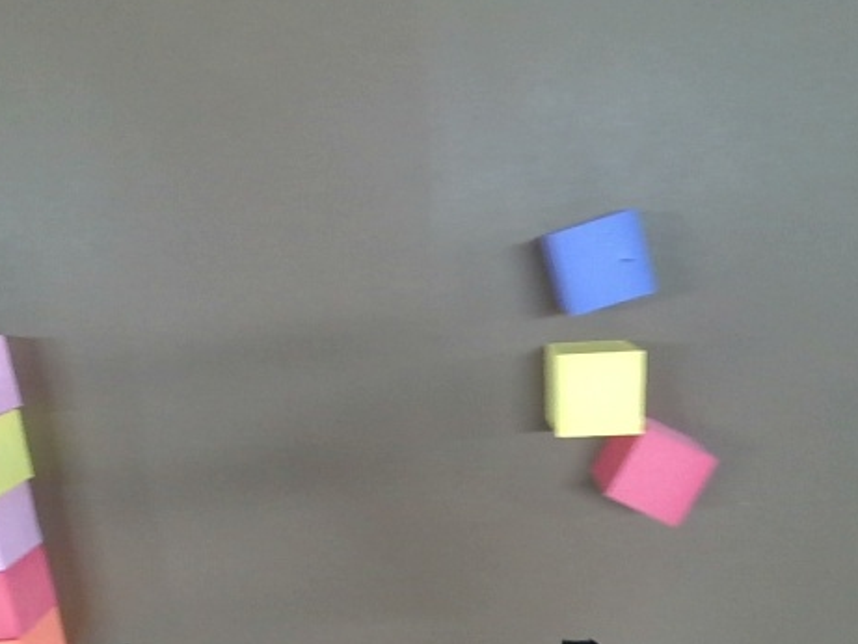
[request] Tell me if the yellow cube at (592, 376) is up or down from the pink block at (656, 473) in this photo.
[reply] Up.
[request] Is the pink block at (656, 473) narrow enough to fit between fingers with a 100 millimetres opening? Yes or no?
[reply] Yes.
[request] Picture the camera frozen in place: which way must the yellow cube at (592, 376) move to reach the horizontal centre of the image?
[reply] Left.
